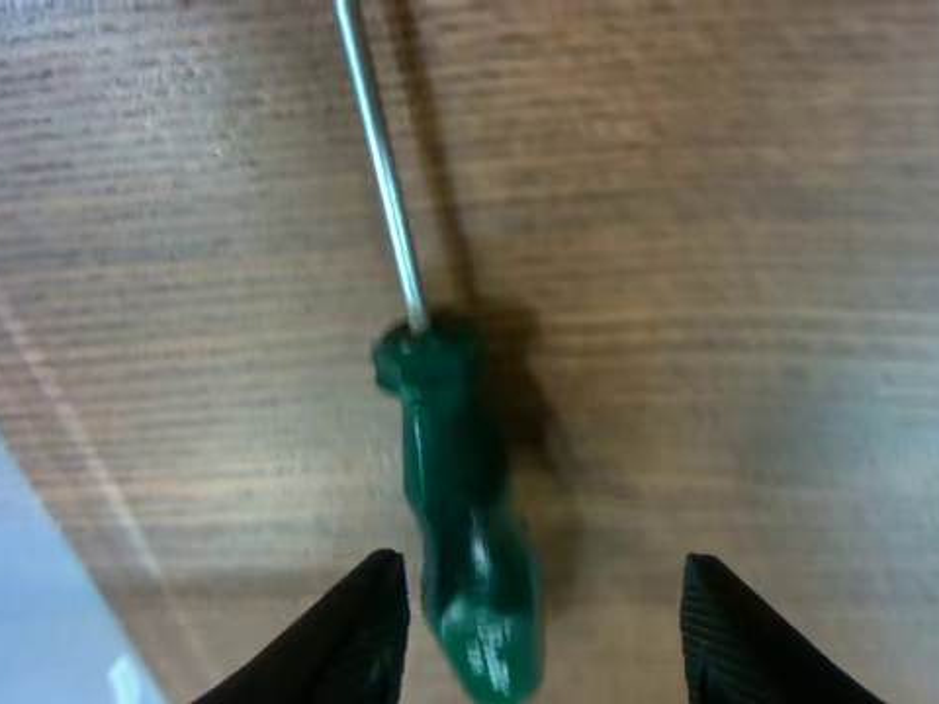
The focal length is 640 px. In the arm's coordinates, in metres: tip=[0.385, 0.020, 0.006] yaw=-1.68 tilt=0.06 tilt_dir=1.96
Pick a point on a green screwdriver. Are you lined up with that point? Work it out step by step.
Green screwdriver: at (480, 570)
Going straight down, the gripper lands at: (551, 501)
Error right in the image ≈ -0.010 m
Error up in the image ≈ 0.000 m
Image right, in the arm's axes = (cos(yaw), sin(yaw)) = (cos(-1.68), sin(-1.68)) = (-0.109, -0.994)
Image up, in the arm's axes = (-sin(yaw), cos(yaw)) = (0.994, -0.109)
Move = error right × image right + error up × image up = -0.010 × (-0.109, -0.994) + 0.000 × (0.994, -0.109) = (0.001, 0.010) m
Target = tip + move = (0.385, 0.020) + (0.001, 0.010) = (0.386, 0.030) m
Length of the move = √(0.001² + 0.010²) = 0.010 m
Lined up (within 0.02 m)? 0.010 < 0.02, so yes
